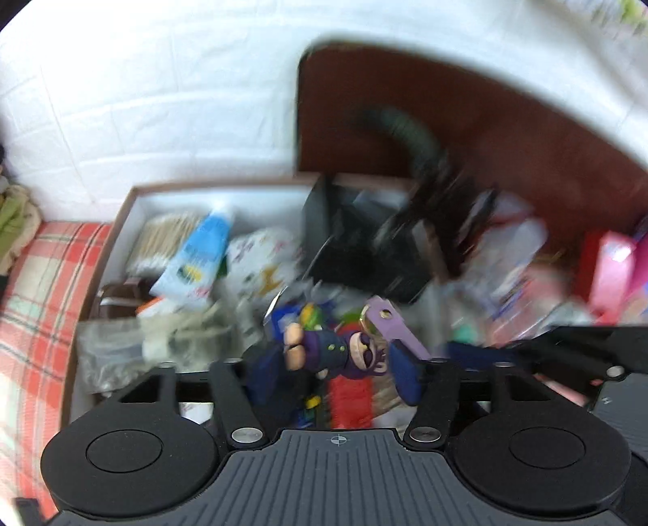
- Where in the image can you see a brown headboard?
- (506, 134)
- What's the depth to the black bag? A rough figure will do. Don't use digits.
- two hundred twenty-seven millimetres
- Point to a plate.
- plate not found
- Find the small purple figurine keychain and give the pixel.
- (328, 352)
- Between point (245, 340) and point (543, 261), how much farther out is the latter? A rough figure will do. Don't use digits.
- one hundred eighty-six millimetres
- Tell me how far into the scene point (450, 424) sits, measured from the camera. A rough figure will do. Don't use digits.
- sixty-three millimetres
